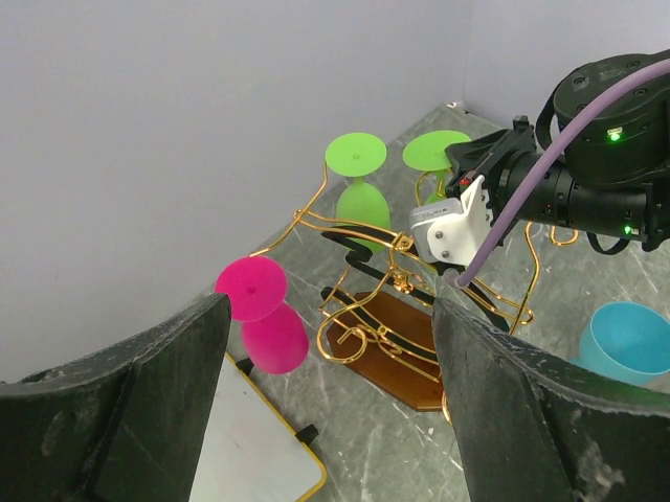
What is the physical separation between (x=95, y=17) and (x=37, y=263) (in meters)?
0.307

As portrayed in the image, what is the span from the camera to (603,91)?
0.771 ft

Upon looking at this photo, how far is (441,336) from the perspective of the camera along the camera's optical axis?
13.9 cm

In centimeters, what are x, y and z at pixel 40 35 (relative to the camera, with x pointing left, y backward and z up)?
(29.2, -40.3, 21.7)

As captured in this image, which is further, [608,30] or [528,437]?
[608,30]

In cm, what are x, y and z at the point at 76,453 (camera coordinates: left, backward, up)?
(3.9, -6.2, -3.0)

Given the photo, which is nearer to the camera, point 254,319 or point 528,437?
point 528,437

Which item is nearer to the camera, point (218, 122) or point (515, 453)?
point (515, 453)

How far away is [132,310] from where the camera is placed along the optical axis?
67.2 cm

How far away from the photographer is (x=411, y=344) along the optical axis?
0.605 m

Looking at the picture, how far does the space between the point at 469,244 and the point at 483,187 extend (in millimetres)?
50

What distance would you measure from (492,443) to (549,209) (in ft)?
0.869

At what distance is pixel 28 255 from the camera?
510 mm

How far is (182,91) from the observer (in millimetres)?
533

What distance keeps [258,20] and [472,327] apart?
56.4 centimetres

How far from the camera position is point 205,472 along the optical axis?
1.592 feet

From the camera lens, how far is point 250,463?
1.666 ft
